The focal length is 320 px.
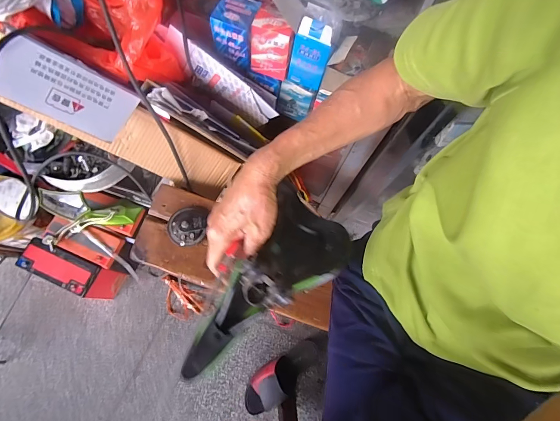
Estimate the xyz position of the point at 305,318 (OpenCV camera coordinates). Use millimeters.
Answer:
(43, 179, 531)

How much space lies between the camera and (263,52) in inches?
19.94

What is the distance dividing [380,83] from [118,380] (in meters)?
0.930

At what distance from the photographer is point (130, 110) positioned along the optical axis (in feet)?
1.662

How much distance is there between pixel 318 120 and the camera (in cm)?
33.2

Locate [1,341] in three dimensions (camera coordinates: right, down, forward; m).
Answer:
(-0.749, 0.352, 0.858)

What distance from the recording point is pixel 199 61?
517 millimetres

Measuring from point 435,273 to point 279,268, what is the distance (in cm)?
17.4

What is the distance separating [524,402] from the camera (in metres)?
0.335

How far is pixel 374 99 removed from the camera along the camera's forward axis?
336 mm

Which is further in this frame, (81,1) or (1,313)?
(1,313)

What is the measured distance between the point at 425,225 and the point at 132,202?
70.0cm

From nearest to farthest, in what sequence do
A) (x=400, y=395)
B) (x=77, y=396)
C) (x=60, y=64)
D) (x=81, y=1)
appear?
(x=400, y=395) < (x=60, y=64) < (x=81, y=1) < (x=77, y=396)

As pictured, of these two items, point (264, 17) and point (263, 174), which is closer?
point (263, 174)

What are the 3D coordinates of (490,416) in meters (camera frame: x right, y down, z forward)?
(0.212, 0.207, 0.322)

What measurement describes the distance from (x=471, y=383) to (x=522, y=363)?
2.30 inches

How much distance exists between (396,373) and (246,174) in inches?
11.29

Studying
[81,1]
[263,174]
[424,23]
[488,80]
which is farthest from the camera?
[81,1]

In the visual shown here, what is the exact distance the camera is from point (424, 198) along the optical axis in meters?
0.337

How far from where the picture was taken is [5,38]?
0.428 metres

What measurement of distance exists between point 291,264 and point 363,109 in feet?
0.638

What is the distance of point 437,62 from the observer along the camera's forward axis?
20.9 cm

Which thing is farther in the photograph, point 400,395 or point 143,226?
point 143,226
